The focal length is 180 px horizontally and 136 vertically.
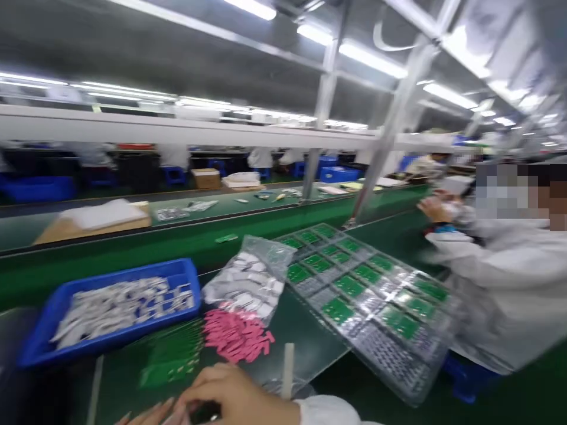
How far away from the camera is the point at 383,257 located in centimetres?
65.5

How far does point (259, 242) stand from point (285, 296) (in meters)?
0.22

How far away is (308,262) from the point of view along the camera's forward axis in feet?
1.97

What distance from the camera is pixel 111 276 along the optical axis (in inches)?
15.98

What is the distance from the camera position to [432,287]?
1.798 feet

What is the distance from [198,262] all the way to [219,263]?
0.07m

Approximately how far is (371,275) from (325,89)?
0.96 metres

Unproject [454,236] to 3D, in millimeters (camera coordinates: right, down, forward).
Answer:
(596, 111, 666)

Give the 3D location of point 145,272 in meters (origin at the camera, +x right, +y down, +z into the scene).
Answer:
(-0.341, 0.196, 0.446)

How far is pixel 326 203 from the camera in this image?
1.23 meters

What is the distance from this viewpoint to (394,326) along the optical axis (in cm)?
43.9

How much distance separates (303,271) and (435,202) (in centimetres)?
63.0

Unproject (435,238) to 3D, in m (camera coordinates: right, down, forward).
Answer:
(0.540, 0.123, 0.675)

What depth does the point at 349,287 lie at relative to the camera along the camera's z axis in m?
0.52

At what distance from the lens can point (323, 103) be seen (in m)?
0.80

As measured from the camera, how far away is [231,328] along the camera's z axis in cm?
38.6
